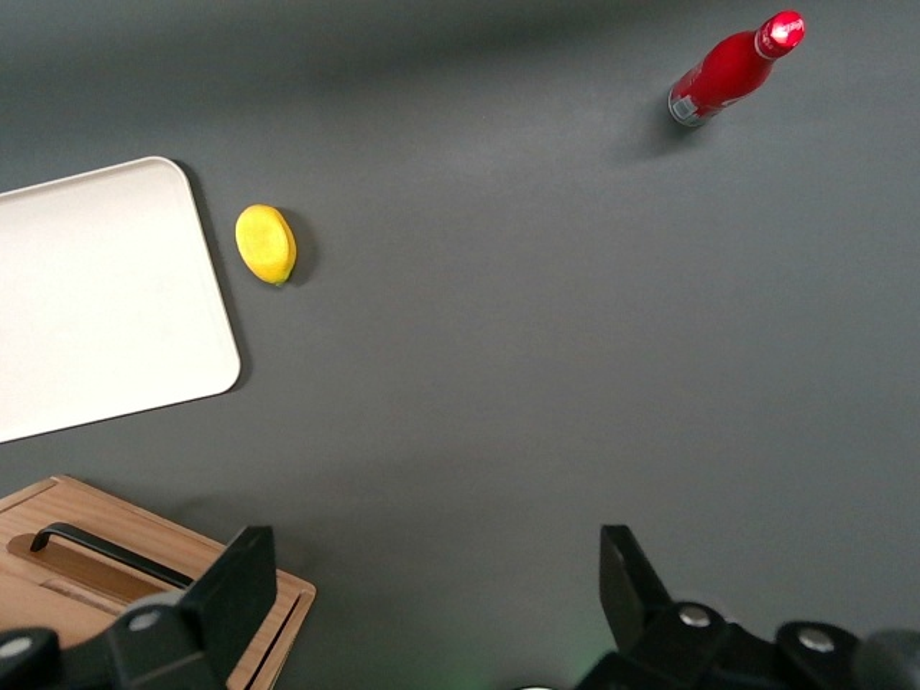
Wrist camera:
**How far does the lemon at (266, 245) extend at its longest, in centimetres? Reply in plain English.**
The estimated length of the lemon at (266, 245) is 8.4 cm.

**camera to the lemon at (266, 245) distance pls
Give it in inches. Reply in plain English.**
The distance from the camera to the lemon at (266, 245) is 22.7 in.

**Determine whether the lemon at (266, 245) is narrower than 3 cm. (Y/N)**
N

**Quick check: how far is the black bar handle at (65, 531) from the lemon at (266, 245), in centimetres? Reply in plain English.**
The estimated distance from the lemon at (266, 245) to the black bar handle at (65, 531) is 34.7 cm.

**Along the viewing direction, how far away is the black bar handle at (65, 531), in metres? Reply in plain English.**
Seen from the camera, the black bar handle at (65, 531) lies at a depth of 0.543 m.

